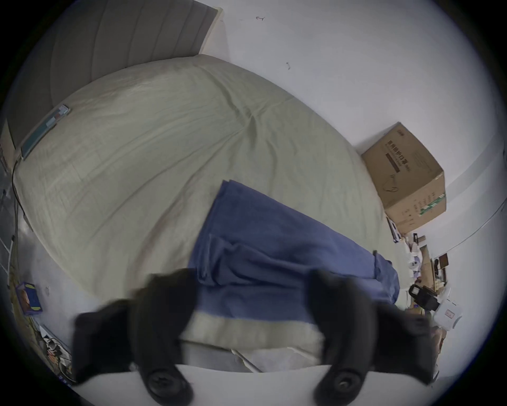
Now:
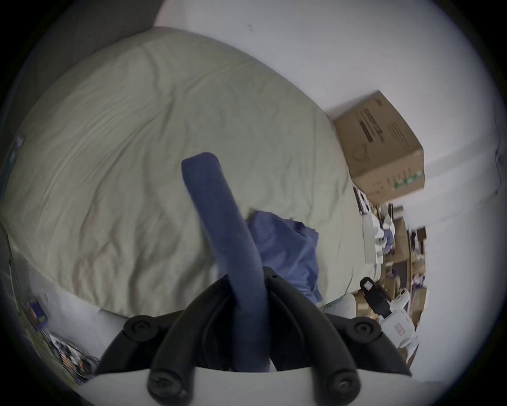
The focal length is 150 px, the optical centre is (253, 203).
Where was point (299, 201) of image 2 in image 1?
[357, 225]
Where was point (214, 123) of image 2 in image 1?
[290, 148]
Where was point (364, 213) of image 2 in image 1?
[397, 241]
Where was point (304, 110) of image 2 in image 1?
[341, 145]
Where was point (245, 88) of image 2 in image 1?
[299, 122]
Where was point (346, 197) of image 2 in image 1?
[384, 223]
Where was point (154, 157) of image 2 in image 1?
[249, 168]
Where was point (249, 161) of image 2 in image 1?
[321, 186]
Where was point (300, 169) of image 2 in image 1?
[352, 197]
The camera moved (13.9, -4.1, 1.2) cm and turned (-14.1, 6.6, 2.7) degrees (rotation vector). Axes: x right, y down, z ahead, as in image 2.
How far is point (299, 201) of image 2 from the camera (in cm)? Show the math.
Same point in image 1: (357, 225)
Lens distortion: too large to triangulate
Depth by eye ≈ 40.3 cm
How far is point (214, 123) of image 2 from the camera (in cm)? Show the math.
Same point in image 1: (290, 148)
Lens distortion: too large to triangulate
Depth by eye ≈ 32.0 cm
